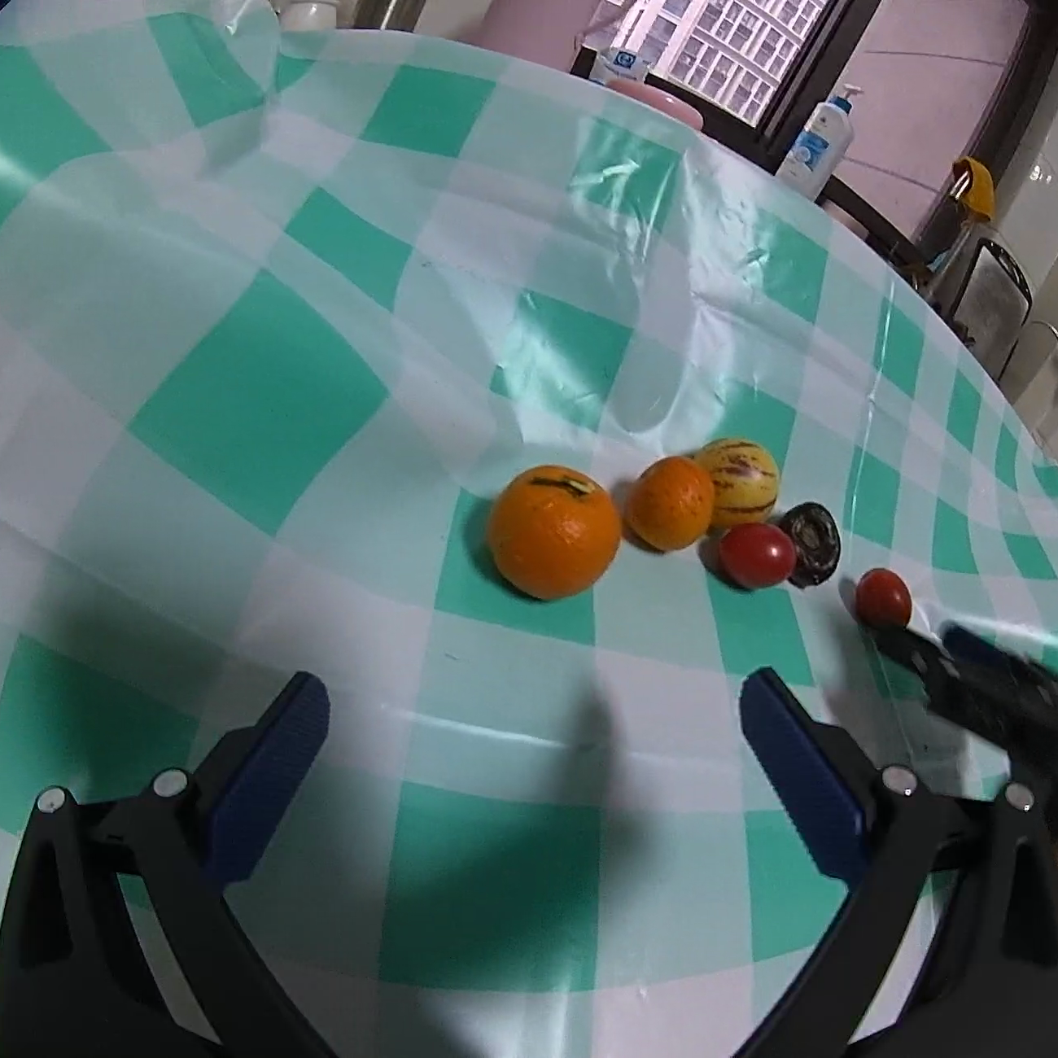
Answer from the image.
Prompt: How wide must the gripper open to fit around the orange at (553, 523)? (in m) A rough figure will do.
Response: 0.04 m

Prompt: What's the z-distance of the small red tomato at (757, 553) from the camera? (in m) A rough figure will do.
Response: 0.20 m

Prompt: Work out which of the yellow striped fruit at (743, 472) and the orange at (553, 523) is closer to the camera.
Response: The orange

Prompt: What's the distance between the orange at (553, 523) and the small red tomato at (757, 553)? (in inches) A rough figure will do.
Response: 4 in

